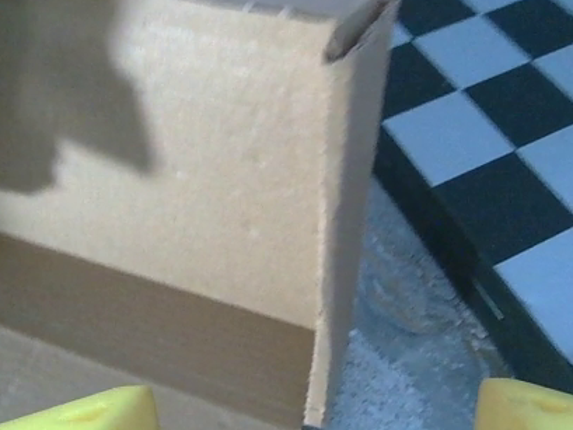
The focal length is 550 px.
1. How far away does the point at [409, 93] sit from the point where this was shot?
~242 mm
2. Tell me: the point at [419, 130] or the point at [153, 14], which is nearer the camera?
the point at [153, 14]
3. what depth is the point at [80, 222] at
~240 mm
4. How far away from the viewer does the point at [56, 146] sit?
~216 mm
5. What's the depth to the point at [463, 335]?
~219 mm
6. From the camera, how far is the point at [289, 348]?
~223 mm
